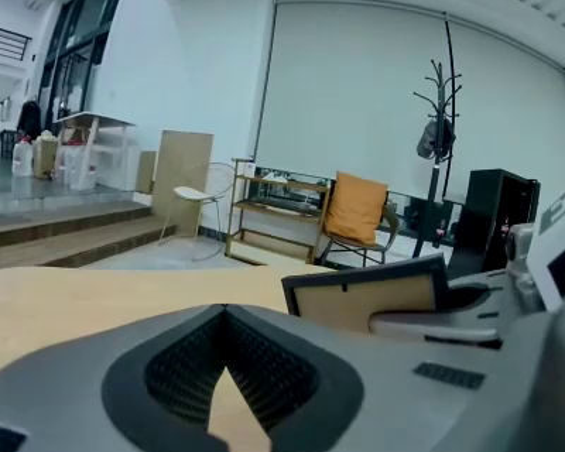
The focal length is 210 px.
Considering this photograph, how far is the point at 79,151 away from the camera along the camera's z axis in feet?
4.616

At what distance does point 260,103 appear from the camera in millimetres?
1823

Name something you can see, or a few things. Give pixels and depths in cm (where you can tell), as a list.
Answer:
- orange chair (353, 209): 156.6 cm
- coat stand (442, 117)

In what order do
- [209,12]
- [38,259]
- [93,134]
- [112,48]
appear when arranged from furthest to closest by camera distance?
[112,48]
[209,12]
[93,134]
[38,259]

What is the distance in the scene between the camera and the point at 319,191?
1.482 metres

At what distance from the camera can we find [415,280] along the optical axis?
15.6 cm

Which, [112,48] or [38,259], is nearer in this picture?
[38,259]

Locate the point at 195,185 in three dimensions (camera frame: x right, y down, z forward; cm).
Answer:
(-81.3, -37.8, 188.0)

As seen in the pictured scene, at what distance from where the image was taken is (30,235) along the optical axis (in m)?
0.734

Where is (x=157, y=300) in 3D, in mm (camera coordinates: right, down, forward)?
(-233, 152, 361)

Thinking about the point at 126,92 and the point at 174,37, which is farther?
the point at 126,92

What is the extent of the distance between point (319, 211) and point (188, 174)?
1263mm

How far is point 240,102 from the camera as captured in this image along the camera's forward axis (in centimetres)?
170.2

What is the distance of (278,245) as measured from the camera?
6.094ft

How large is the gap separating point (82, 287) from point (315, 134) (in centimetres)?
195.5

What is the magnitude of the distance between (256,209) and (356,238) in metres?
0.736

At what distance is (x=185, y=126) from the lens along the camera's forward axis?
1.814 metres

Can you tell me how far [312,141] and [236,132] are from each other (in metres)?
0.694
